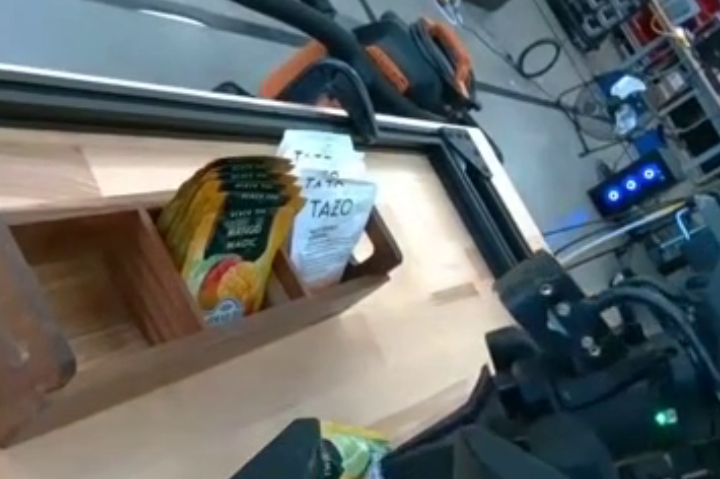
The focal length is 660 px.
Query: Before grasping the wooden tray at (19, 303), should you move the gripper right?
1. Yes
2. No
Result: 2. No
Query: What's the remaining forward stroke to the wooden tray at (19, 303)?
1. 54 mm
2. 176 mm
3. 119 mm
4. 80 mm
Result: 3. 119 mm
